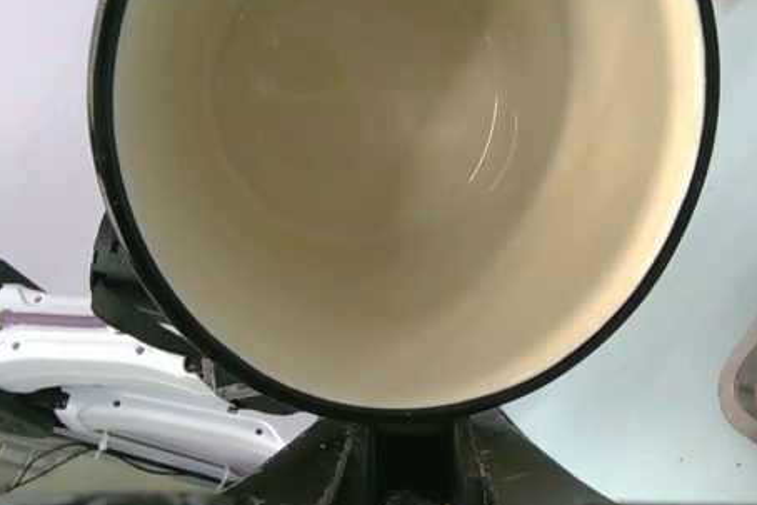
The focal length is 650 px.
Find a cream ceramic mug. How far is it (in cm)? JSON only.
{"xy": [404, 135], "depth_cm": 13.6}
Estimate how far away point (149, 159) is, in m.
0.09
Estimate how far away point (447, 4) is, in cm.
12.8
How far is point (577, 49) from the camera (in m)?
0.12
